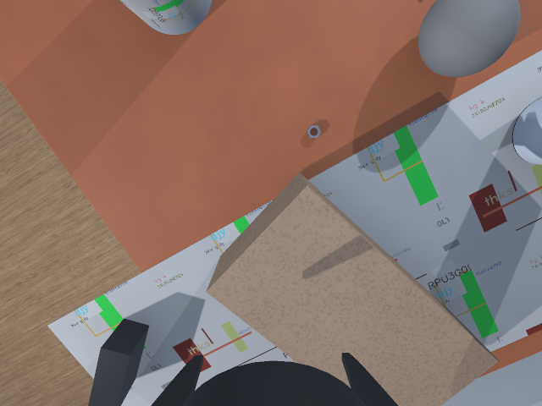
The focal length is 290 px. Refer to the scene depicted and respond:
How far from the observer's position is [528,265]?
0.27 meters

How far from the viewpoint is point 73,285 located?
1.23 meters

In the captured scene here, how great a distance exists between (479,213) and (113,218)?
1.050 ft

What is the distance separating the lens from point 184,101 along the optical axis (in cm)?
23.5

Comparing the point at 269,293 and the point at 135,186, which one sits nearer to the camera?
the point at 269,293

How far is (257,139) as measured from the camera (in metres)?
0.24

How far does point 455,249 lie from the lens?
0.864 ft

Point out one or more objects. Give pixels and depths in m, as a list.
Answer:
- nut [318,131]: 0.236 m
- box [344,301]: 0.206 m
- ball [467,35]: 0.176 m
- block [118,364]: 0.247 m

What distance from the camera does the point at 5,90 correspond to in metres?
1.05

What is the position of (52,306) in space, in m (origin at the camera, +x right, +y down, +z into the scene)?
(-0.936, 0.443, 1.258)

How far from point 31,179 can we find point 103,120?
1182 millimetres

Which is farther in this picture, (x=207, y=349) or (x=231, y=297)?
(x=207, y=349)

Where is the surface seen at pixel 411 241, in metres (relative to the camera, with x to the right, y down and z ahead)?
(0.125, 0.034, 0.262)

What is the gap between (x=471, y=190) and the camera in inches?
9.87

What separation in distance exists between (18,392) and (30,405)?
0.09 metres

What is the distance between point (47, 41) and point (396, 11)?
26.6 cm

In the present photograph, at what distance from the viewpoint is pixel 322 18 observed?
22.1cm

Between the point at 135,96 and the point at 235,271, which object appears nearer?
the point at 235,271
